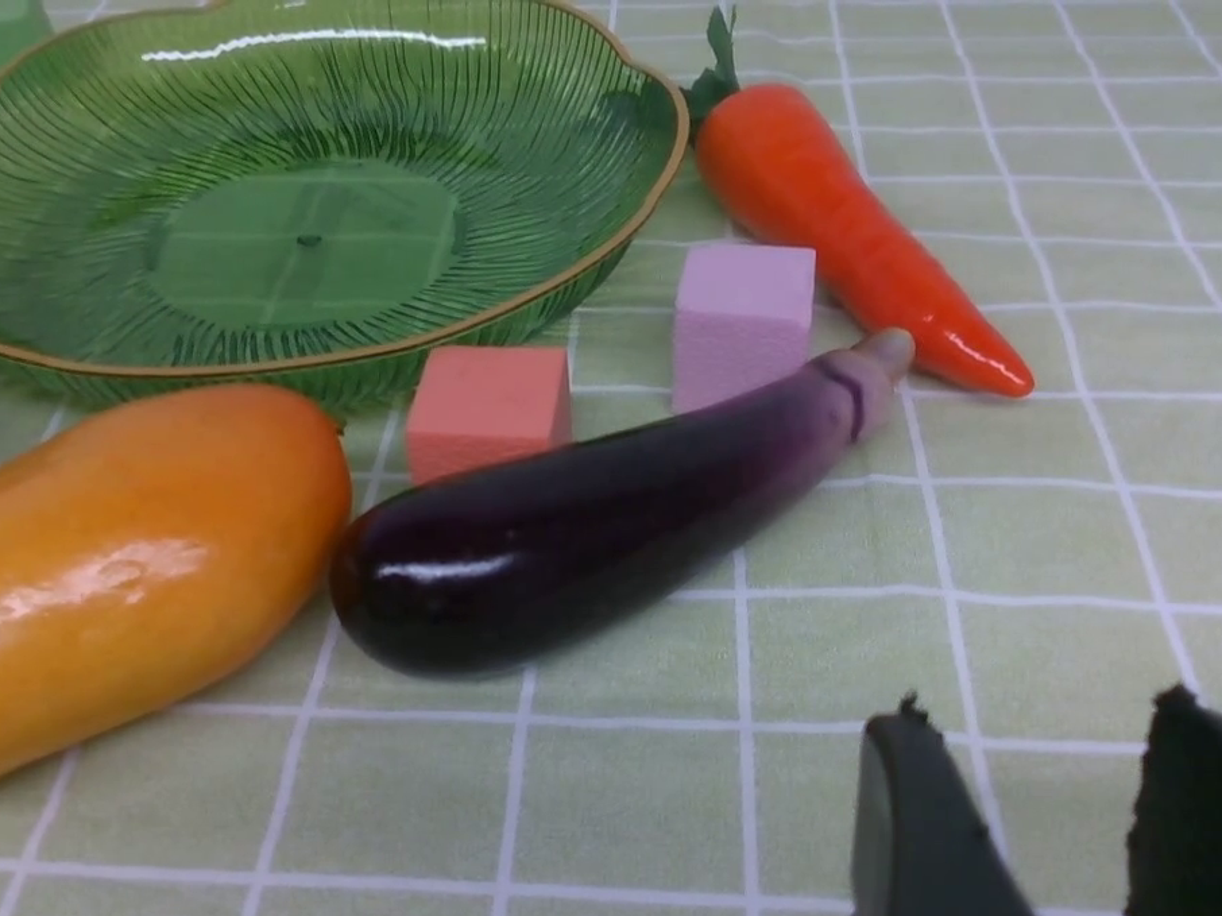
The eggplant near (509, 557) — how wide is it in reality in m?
0.038 m.
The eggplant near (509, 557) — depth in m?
0.246 m.
